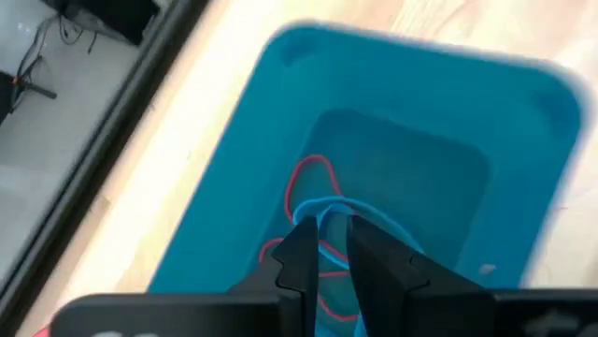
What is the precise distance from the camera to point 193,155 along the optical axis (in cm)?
22.2

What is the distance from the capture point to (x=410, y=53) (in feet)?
0.410

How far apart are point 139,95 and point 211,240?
0.156m

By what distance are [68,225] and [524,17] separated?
349mm

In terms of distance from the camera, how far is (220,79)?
23.2cm

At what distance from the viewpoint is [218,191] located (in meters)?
0.145

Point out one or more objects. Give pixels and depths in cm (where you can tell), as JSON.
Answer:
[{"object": "red band", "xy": [301, 178]}, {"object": "bin", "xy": [234, 215], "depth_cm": 16.3}, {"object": "blue band", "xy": [382, 215]}]

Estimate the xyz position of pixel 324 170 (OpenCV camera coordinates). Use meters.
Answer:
(0.014, 0.000, 0.185)

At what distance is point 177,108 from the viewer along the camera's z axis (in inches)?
9.41

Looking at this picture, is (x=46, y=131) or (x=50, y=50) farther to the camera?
(x=50, y=50)

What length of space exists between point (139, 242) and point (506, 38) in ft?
0.890

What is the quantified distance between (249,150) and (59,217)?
0.633 ft

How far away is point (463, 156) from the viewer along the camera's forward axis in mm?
161

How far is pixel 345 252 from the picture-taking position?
0.555 feet

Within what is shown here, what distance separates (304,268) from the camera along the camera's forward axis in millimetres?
67

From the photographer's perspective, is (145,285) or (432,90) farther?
(145,285)

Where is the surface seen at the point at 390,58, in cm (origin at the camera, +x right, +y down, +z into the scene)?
(3.9, -5.0, 13.4)

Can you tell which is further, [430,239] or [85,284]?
[85,284]
